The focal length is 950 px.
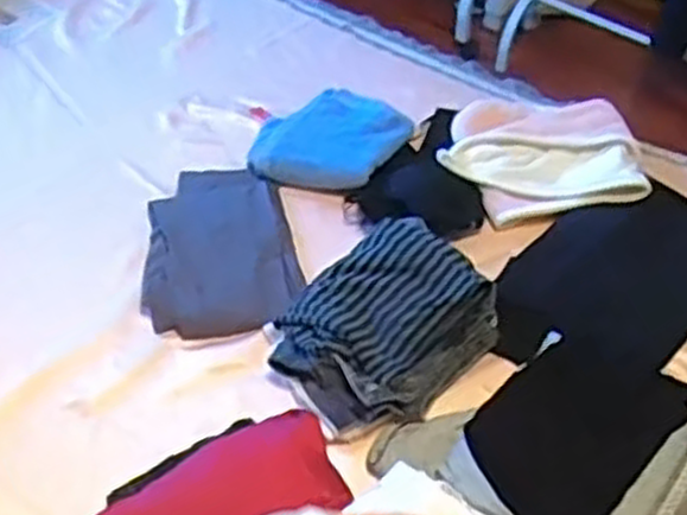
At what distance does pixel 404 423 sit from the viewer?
1.097 metres

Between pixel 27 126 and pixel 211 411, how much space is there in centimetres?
59.7

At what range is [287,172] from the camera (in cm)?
133.9

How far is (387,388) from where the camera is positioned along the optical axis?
42.52 inches

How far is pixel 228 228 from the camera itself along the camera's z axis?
50.56 inches

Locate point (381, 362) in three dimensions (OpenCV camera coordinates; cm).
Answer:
(4.4, 12.1, 109.5)

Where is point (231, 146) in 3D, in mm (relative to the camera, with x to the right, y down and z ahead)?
(-166, -166, 1417)

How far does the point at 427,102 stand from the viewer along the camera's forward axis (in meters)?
1.484

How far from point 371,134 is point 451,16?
1.034 metres

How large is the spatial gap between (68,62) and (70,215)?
1.040 ft

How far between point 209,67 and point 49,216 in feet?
1.266

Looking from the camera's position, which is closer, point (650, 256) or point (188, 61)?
point (650, 256)

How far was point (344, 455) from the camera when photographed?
43.40 inches

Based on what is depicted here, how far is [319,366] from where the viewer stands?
1.096 meters

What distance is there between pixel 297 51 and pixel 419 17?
89.7cm

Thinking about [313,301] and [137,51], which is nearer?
[313,301]

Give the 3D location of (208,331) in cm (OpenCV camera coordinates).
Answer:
(-16.9, 9.3, 118.8)

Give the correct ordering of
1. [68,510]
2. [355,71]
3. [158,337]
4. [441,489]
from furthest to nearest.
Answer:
[355,71]
[158,337]
[68,510]
[441,489]

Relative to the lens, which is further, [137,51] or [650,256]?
[137,51]

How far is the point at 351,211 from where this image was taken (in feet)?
4.343

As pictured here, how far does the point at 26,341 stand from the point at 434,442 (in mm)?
544

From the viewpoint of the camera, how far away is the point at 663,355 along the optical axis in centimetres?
116.4

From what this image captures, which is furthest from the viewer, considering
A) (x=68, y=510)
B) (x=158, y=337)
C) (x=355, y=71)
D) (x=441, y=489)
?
(x=355, y=71)
